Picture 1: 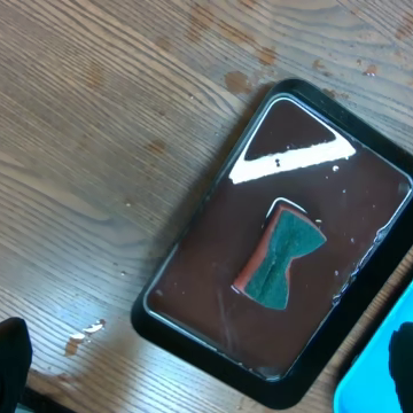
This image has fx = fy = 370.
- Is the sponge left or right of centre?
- Right
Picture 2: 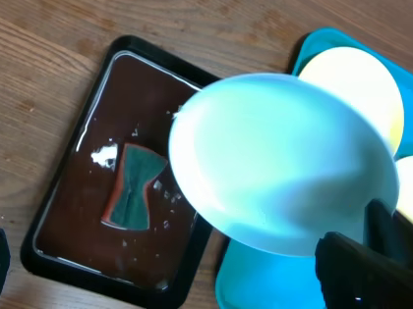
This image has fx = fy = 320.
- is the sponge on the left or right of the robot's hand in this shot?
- Left
